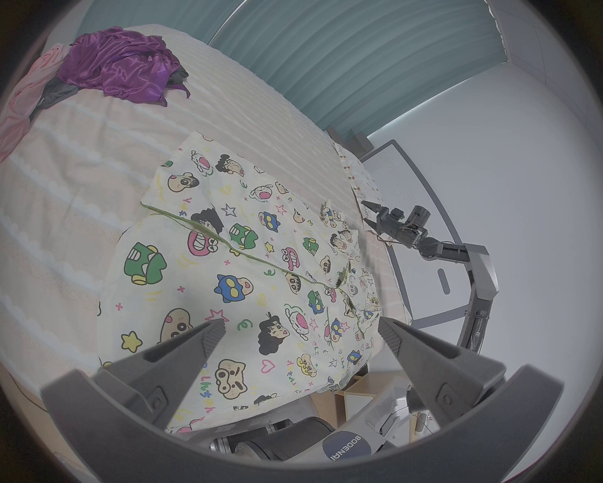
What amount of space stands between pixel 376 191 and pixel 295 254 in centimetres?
101.8

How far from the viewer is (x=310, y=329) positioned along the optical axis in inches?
10.79

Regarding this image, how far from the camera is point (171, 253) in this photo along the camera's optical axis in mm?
162

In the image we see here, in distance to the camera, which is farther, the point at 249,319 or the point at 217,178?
the point at 217,178

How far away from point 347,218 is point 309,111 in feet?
4.08

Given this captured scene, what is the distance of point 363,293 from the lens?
48.4 cm

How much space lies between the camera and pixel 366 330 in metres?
0.41

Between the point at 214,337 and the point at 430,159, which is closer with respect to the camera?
the point at 214,337

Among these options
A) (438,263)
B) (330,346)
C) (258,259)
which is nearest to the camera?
(258,259)

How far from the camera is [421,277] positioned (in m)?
0.84

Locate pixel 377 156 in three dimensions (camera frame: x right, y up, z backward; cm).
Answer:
(70.8, 77.3, -129.5)

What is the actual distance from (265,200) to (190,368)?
31.3 cm

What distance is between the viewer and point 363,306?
1.471ft

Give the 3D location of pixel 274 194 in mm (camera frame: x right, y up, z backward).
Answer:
(-58, 103, -352)

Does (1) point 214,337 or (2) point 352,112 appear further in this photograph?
(2) point 352,112

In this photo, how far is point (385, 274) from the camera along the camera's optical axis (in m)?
0.77

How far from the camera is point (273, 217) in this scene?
333mm

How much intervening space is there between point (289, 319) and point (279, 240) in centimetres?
14.8

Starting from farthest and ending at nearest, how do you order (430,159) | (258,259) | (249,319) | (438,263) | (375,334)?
(430,159) > (438,263) > (375,334) > (258,259) > (249,319)

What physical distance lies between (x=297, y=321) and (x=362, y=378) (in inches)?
39.06

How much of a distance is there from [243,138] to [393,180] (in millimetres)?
1197

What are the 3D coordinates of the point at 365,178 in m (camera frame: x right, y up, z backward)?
(0.413, 0.394, -0.948)

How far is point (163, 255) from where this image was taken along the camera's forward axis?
0.502ft
